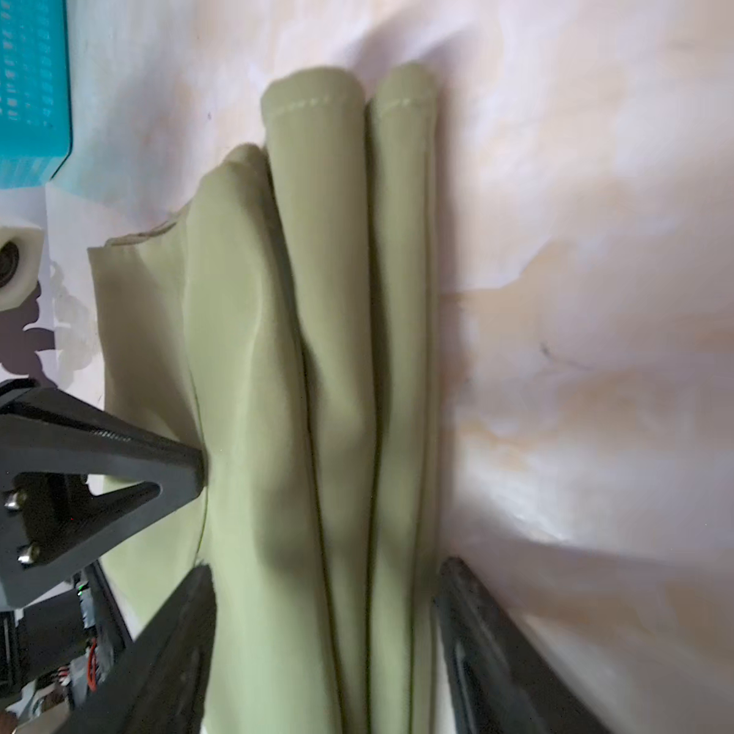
the cloth near x=266, y=329 depth estimate (inches) = 4
pre-approach end effector alignment for the cloth near x=266, y=329 (inches) = left 1, up 2
